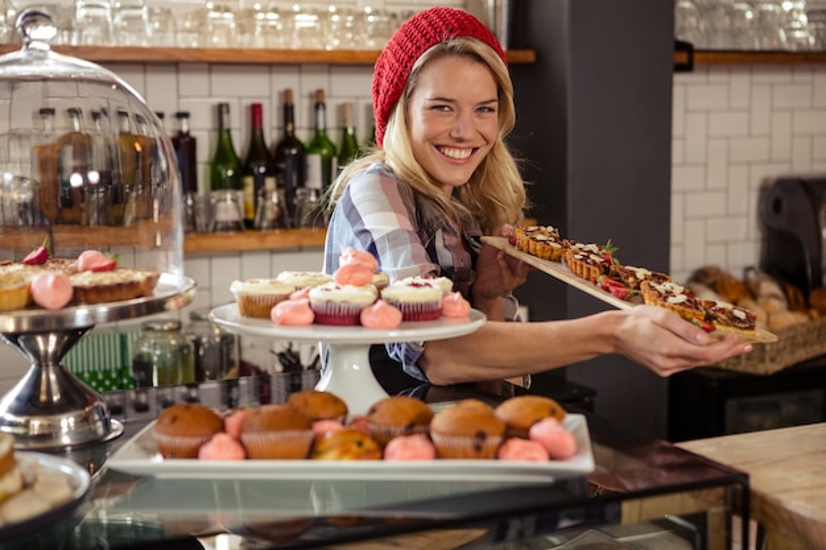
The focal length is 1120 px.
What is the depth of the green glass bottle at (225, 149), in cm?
387.5
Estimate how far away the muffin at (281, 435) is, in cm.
132.4
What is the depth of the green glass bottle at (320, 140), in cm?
398.0
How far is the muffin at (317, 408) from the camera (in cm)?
139.3
